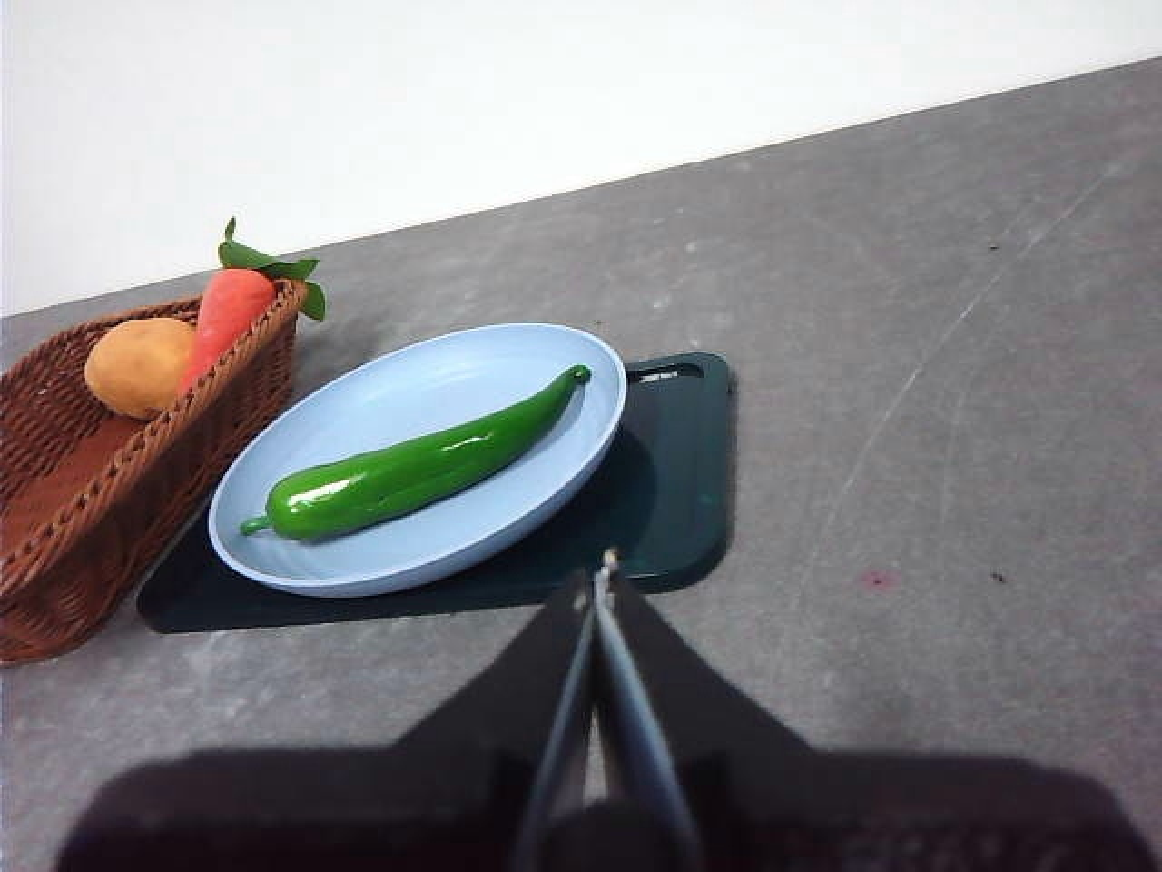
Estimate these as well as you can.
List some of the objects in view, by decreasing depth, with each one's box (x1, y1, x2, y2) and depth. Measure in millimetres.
- orange carrot: [178, 269, 276, 394], 483 mm
- brown potato: [84, 318, 196, 420], 480 mm
- light blue plate: [209, 323, 626, 598], 445 mm
- green pepper: [240, 365, 590, 540], 348 mm
- brown wicker basket: [0, 280, 307, 665], 339 mm
- black tray: [136, 352, 734, 632], 335 mm

